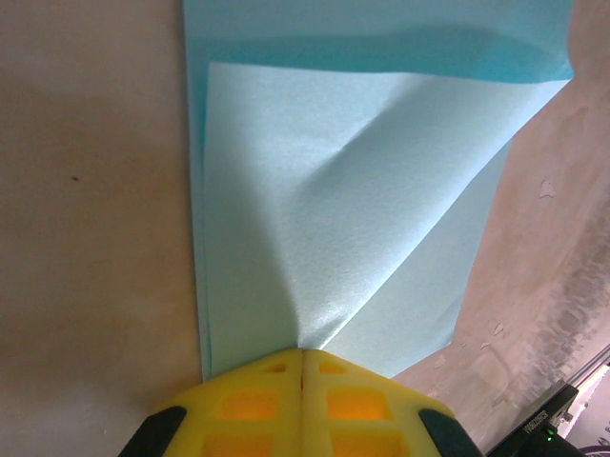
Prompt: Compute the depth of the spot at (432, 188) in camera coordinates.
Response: Approximately 3.7in.

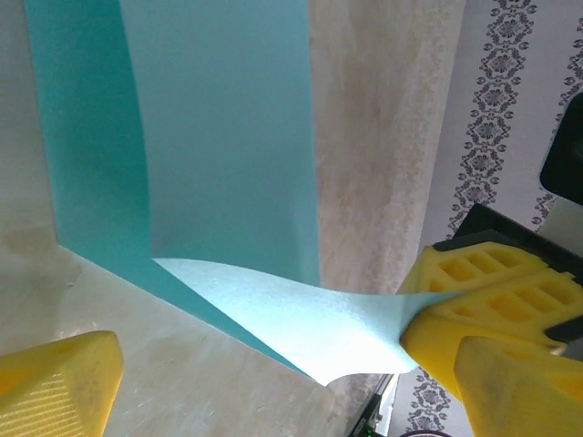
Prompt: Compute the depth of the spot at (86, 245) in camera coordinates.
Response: Approximately 3.8in.

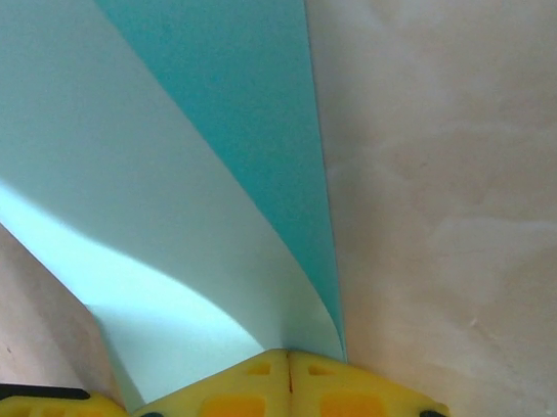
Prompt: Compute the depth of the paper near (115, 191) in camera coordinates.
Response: Approximately 4.0in.

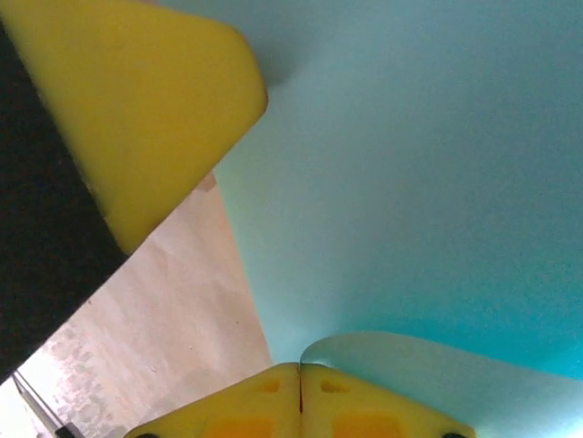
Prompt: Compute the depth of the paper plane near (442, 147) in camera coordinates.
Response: Approximately 2.7in.

